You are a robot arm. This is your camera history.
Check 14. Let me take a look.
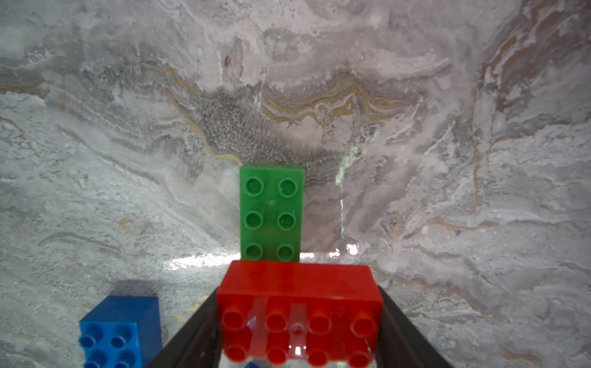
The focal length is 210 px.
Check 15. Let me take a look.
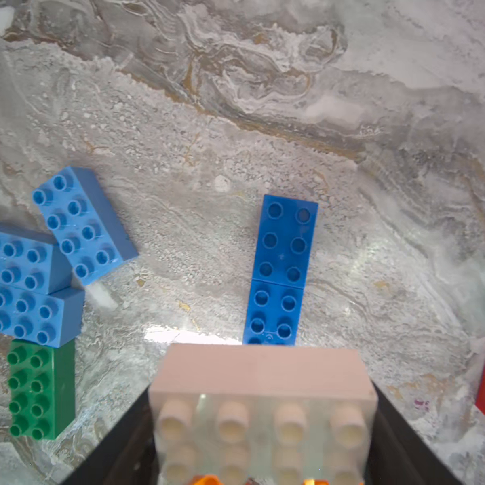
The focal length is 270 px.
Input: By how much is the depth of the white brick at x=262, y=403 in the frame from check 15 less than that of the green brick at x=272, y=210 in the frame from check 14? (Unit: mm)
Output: 34
